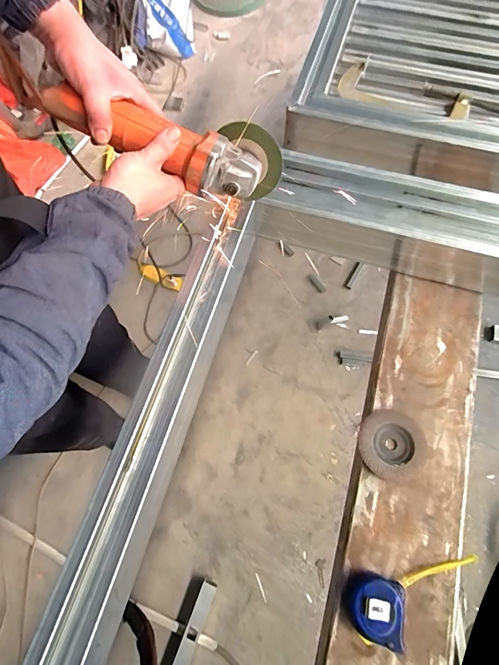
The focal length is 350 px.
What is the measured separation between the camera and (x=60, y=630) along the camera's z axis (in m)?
0.384

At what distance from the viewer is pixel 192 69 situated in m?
1.770

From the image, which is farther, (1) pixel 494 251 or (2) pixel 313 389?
(2) pixel 313 389

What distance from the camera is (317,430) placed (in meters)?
1.182

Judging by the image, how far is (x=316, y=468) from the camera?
44.80 inches

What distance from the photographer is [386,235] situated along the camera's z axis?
0.539 metres

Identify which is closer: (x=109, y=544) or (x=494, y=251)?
(x=109, y=544)

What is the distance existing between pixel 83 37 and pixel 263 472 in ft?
3.647

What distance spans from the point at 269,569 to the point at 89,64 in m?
1.223

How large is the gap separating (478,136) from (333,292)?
78.4 cm

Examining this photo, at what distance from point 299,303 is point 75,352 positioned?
1.070 meters

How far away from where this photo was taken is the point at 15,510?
1121mm

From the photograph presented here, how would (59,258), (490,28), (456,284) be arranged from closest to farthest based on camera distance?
(59,258)
(456,284)
(490,28)

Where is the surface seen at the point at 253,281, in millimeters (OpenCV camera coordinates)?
(15, -201, 1370)

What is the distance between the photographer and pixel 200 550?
3.508 ft

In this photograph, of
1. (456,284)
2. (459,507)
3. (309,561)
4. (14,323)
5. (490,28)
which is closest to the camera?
(14,323)

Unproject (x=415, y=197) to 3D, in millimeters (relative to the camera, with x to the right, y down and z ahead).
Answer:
(273, -222, 570)

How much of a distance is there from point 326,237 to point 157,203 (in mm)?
292

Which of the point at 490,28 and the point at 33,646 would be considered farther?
the point at 490,28

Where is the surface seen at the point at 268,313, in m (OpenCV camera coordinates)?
(0.074, -0.074, 1.319)

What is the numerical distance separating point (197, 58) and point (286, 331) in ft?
5.056

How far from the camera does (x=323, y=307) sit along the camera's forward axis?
4.364 ft

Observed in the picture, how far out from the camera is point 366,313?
1.336 m
